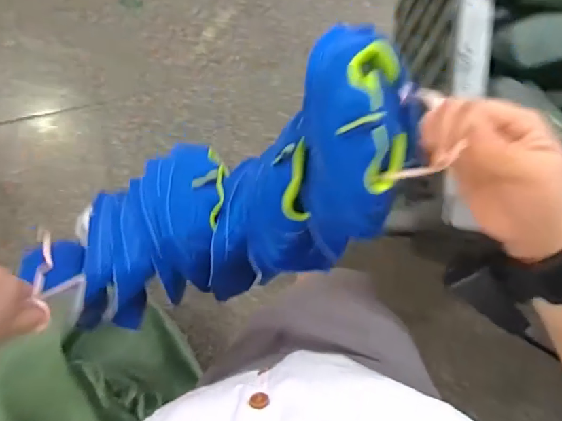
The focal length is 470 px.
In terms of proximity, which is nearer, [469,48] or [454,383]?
[469,48]

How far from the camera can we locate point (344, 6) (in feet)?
4.746

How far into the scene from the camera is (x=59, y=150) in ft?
4.677

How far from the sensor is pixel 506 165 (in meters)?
0.284

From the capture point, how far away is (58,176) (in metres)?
1.440

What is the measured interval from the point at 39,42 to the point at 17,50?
7.0 cm

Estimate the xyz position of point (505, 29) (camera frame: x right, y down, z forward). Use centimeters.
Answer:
(28.8, -23.2, 60.4)

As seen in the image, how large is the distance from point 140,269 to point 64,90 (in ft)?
3.833

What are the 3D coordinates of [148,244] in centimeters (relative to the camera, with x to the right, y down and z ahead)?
(-14.5, 3.8, 51.4)

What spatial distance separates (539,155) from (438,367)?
123.5cm

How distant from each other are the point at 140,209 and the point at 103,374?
0.652 meters

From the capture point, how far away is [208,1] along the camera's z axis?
1436 mm

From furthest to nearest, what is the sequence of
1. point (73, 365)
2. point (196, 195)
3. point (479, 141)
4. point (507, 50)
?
point (73, 365)
point (507, 50)
point (196, 195)
point (479, 141)

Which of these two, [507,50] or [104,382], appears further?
[104,382]

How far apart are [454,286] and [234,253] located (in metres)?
0.231

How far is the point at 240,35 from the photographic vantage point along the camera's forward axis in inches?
53.88

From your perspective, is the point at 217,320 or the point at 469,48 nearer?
the point at 469,48

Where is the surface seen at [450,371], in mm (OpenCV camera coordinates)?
(488, 464, 1360)

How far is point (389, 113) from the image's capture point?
0.360m

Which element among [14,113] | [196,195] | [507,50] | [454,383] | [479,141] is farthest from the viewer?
[14,113]

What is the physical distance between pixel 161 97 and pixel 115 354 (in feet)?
2.533

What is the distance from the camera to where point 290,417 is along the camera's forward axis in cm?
28.6

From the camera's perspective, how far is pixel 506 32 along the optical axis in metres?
0.602
